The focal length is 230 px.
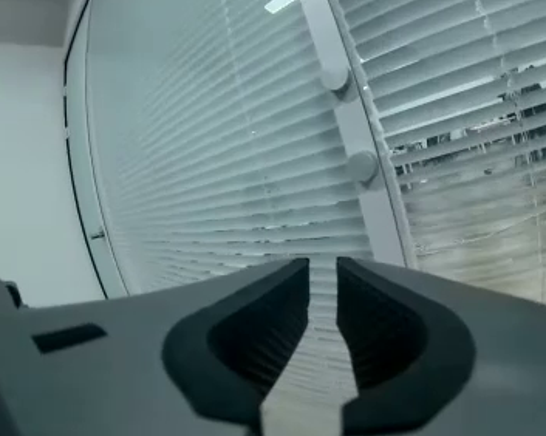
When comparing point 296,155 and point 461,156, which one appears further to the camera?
point 296,155

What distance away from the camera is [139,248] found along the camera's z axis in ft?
2.81

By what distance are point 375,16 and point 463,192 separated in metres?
0.24

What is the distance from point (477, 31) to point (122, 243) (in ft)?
4.17

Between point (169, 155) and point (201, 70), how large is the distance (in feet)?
0.75

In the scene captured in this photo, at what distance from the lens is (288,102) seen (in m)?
0.31

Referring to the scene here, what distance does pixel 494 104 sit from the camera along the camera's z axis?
0.16 m

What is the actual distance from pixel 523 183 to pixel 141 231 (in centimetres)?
95.6

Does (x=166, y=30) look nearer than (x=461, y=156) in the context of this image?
No

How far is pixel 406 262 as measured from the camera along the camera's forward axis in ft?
0.87

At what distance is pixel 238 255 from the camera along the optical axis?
0.49 meters

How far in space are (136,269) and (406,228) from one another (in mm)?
1029

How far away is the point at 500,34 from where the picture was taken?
0.404ft

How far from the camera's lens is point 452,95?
18.1 cm

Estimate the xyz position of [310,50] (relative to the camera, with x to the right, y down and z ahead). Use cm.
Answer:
(4.5, -22.7, 26.1)

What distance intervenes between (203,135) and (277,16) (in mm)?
268

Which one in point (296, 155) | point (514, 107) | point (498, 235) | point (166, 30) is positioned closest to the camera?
point (514, 107)

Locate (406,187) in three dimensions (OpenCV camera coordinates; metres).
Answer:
(0.151, -0.028, 0.241)

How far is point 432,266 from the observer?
253mm

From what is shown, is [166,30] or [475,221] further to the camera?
[166,30]

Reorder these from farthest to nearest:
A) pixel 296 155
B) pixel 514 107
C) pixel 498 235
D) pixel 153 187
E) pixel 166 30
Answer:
pixel 153 187 → pixel 166 30 → pixel 296 155 → pixel 498 235 → pixel 514 107

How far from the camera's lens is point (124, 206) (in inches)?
33.75

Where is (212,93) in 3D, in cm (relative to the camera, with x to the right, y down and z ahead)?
(-12.4, -23.0, 40.4)
